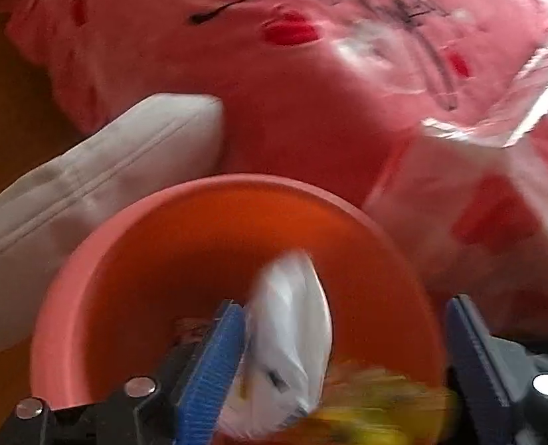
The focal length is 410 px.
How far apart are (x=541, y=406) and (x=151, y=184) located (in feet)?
0.84

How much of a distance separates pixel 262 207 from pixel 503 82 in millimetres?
417

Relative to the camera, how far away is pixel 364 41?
0.36 meters

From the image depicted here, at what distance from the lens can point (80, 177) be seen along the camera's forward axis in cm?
22.1

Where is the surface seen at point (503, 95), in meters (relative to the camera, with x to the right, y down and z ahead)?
(0.284, -0.160, 0.431)

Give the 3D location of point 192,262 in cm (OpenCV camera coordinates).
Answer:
(-5.0, 2.4, 24.4)

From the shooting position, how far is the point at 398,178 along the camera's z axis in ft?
0.90

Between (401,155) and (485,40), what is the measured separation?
37.0cm

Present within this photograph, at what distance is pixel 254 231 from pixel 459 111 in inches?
10.92

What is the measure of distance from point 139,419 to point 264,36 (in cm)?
31.7

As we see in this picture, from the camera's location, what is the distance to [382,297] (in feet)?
0.82

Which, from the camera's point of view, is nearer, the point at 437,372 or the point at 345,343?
the point at 437,372

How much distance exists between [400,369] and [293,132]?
0.20m

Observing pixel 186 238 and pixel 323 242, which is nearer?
pixel 186 238

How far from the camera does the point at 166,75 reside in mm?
353

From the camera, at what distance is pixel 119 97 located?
417 millimetres

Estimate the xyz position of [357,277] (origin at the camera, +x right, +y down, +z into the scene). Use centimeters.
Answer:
(5.3, 3.6, 25.6)

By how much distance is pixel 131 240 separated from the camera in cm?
18.9

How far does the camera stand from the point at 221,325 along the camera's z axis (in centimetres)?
10.8

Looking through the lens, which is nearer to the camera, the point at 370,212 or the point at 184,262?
the point at 184,262

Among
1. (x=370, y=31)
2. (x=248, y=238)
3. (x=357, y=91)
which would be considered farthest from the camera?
(x=370, y=31)

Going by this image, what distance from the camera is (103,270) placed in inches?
6.95

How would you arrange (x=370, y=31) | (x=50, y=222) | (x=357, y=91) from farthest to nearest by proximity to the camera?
(x=370, y=31), (x=357, y=91), (x=50, y=222)
